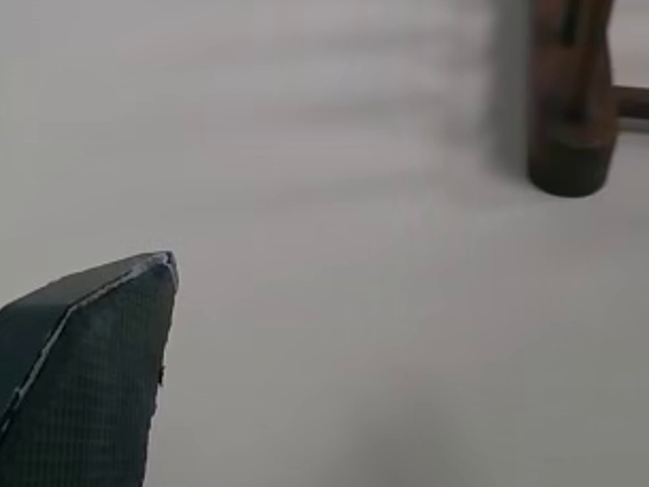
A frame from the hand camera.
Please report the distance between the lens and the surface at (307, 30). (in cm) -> About 28.5 centimeters
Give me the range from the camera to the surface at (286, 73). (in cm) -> About 26.8 centimeters
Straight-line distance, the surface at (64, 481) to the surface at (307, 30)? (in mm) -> About 232 millimeters
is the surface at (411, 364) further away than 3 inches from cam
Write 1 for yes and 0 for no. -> 1
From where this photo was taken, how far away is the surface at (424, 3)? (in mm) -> About 296 millimeters
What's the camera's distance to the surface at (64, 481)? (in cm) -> About 7.2 centimeters
